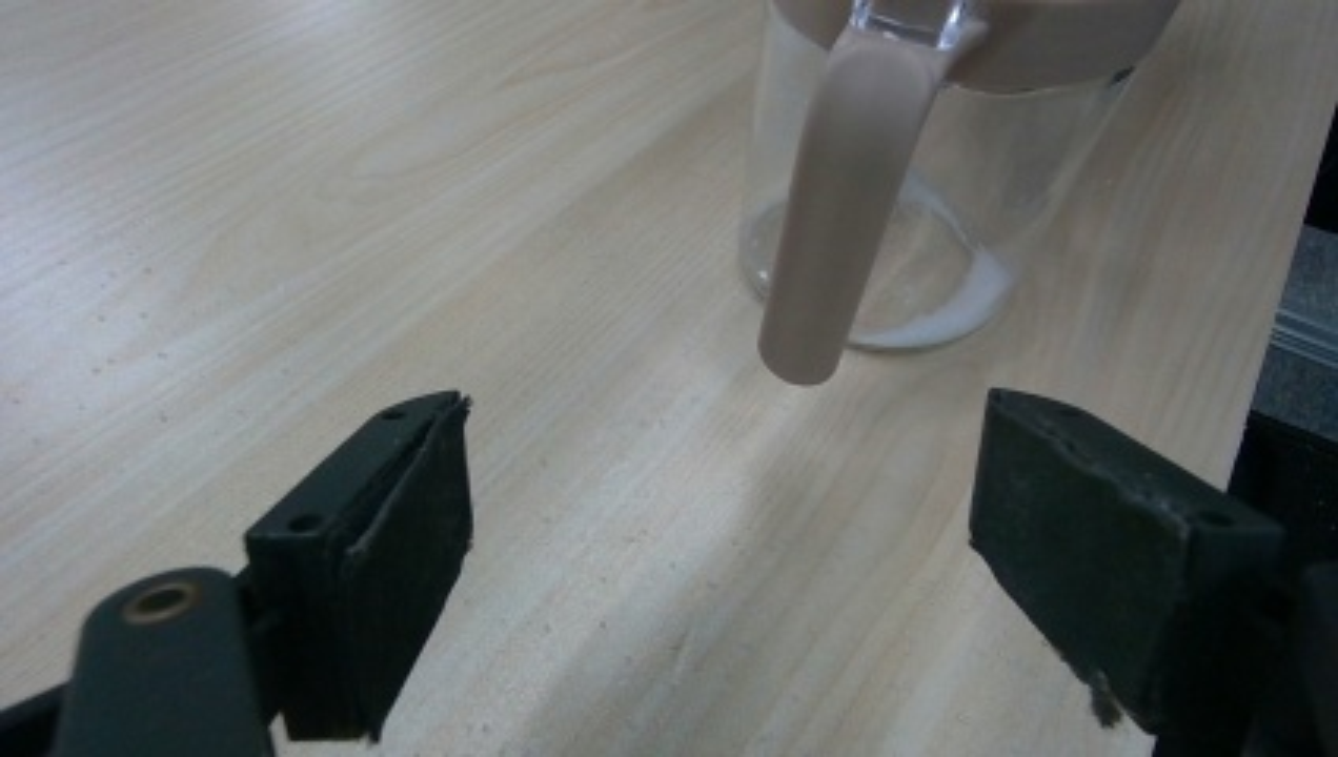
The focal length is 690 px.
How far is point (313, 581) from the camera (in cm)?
6.3
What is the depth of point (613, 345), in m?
0.19
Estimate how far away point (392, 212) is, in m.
0.22
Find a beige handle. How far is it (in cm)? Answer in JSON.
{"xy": [875, 93], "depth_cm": 10.5}
